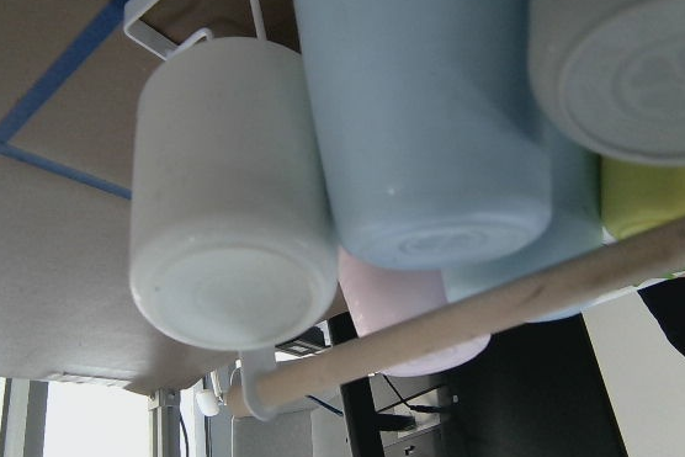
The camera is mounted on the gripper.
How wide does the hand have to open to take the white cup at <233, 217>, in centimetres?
5.3 cm
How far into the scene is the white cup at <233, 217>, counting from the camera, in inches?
5.5 in
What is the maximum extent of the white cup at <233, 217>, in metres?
0.095 m
